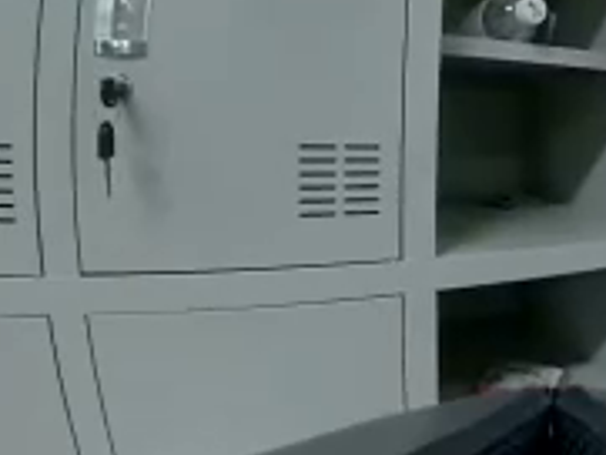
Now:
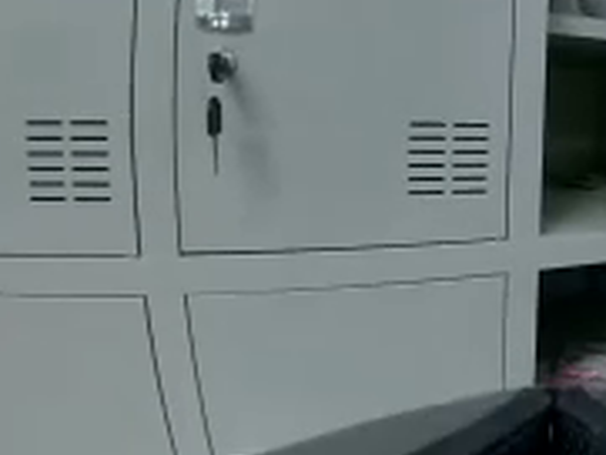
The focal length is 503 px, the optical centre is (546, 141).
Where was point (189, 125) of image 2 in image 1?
[86, 149]
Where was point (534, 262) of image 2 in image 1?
[430, 283]
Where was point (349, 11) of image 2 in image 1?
[241, 37]
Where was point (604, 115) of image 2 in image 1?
[529, 134]
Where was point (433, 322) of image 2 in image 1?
[330, 343]
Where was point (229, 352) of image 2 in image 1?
[130, 372]
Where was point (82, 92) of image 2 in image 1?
out of view
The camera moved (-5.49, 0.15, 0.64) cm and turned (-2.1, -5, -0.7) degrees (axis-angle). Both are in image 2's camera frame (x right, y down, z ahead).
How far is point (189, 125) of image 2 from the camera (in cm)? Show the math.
In image 1: (86, 149)
Lens distortion: too large to triangulate
Depth ≈ 32.0 cm
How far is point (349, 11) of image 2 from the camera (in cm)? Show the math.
In image 1: (241, 37)
Lens distortion: too large to triangulate
Depth ≈ 36.3 cm
